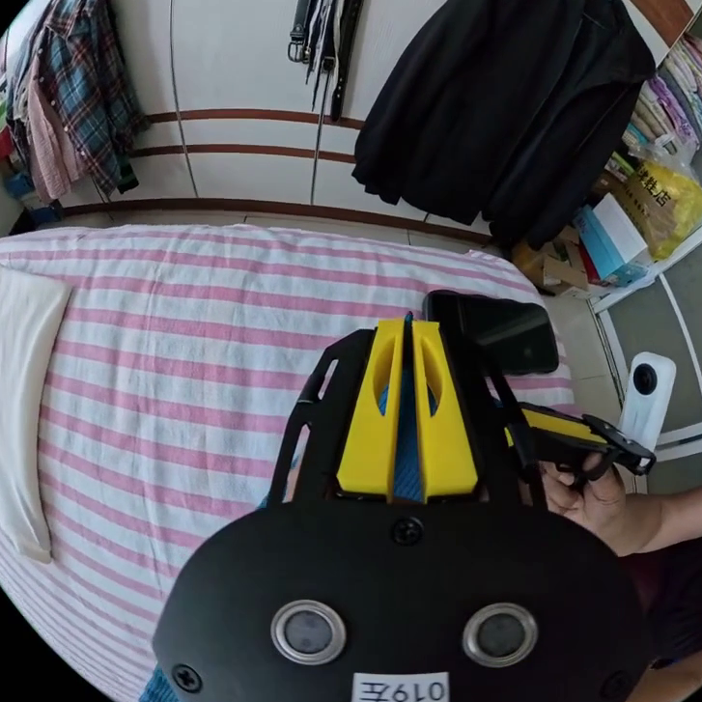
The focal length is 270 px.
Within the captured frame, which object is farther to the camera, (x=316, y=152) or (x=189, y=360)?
(x=316, y=152)

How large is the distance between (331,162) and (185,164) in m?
0.782

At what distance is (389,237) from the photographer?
1548mm

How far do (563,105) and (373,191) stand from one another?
0.947 metres

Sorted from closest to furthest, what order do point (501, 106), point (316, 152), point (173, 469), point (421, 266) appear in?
point (173, 469), point (421, 266), point (501, 106), point (316, 152)

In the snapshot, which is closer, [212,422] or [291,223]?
[212,422]

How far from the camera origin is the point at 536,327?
42.2 centimetres

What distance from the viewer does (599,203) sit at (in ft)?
4.118

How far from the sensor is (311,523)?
54 millimetres

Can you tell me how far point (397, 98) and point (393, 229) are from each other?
1066 mm

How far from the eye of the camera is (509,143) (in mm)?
689

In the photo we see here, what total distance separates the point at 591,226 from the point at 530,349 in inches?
76.85

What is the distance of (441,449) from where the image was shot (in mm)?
70

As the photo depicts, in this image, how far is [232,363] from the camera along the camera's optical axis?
30.5 centimetres

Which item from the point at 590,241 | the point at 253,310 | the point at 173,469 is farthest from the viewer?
the point at 590,241

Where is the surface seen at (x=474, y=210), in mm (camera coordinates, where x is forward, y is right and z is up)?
(1077, 569, 660)

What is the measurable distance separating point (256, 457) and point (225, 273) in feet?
0.793

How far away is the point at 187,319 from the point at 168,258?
0.117 metres

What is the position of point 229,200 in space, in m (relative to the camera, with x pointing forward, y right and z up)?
(1.379, -0.749, 0.852)

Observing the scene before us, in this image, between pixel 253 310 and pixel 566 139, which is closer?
pixel 253 310

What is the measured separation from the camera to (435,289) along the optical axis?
408mm

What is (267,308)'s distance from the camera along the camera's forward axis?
34.4 cm

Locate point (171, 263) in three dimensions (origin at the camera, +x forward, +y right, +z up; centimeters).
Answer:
(34.2, -26.8, 11.9)
